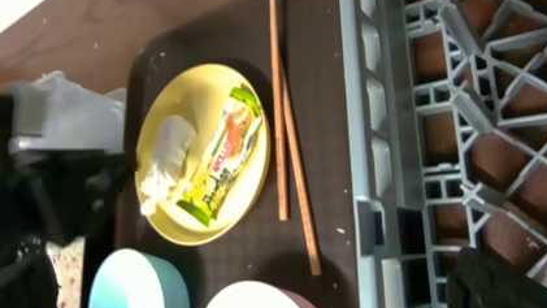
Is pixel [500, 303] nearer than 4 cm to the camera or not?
Nope.
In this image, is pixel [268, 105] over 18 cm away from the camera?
Yep.
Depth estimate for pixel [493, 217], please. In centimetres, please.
~28.3 cm.
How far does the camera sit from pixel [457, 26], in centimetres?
~25.6 cm.
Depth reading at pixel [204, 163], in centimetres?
~43.3 cm.
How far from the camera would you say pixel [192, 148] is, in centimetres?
~44.8 cm.
